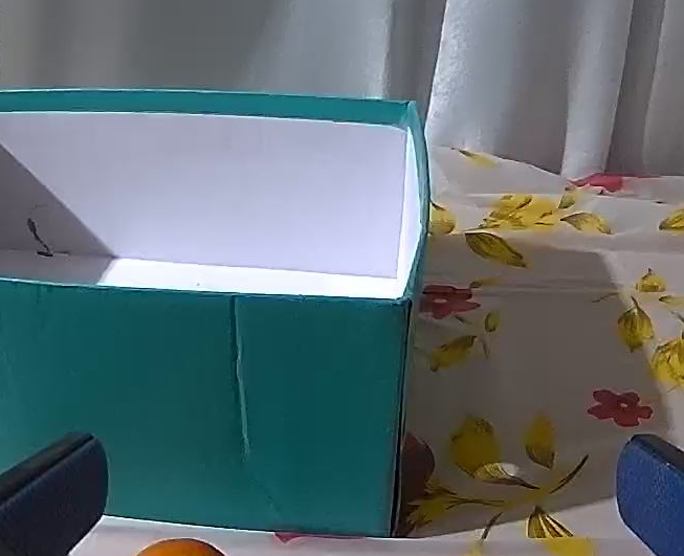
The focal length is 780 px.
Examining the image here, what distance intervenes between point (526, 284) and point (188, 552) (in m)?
0.29

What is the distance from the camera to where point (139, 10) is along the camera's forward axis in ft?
1.78

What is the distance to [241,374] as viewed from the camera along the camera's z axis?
252 mm

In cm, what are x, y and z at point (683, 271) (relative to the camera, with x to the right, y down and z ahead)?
(22.4, -0.3, 47.9)

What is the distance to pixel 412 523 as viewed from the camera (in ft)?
0.98

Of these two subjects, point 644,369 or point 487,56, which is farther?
point 487,56

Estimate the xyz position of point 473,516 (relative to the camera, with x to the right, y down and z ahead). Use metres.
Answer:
(0.053, 0.097, 0.303)

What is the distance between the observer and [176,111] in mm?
425

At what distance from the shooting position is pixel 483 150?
2.002 ft

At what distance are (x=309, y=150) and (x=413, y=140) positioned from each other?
2.83 inches

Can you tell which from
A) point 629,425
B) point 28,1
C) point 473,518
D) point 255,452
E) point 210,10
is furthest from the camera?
point 210,10

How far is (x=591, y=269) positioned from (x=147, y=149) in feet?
0.93

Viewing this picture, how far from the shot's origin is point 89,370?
256 mm

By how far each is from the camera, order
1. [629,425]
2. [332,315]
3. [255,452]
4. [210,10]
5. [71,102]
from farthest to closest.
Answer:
[210,10]
[71,102]
[629,425]
[255,452]
[332,315]

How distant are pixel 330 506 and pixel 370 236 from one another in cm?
20.3

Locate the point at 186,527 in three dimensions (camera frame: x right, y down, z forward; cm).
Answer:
(-6.1, 9.8, 29.2)

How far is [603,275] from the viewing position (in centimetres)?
47.3

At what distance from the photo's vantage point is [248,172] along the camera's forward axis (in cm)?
43.9

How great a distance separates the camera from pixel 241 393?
0.26m

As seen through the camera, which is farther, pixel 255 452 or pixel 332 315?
pixel 255 452

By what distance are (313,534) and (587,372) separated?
0.17 m

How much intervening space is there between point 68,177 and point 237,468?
0.830ft

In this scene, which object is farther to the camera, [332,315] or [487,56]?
[487,56]
